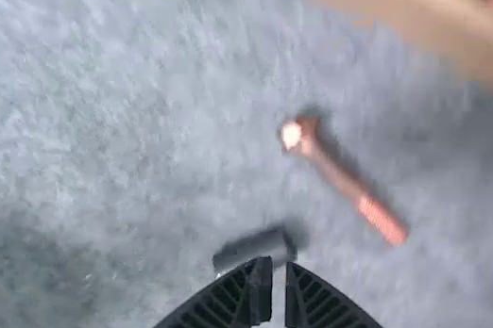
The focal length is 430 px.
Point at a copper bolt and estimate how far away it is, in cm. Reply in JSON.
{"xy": [298, 133], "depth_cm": 17.6}
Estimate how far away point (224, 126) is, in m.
0.183
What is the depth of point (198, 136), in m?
0.184
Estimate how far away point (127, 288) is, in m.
0.202
